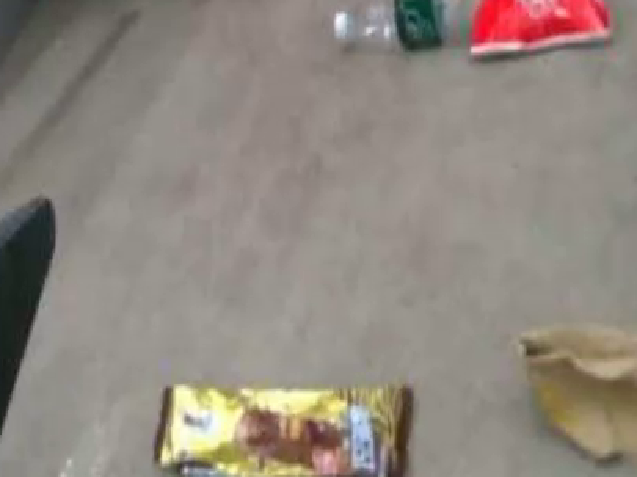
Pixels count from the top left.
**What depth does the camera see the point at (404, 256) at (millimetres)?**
747 mm

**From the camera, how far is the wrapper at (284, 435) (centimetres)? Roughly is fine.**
62 cm

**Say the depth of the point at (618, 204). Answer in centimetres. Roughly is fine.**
72 cm

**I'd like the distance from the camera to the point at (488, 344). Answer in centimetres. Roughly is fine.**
65 cm

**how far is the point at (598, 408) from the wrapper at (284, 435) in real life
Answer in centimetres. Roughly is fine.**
23 cm

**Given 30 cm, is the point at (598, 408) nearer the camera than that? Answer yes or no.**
no

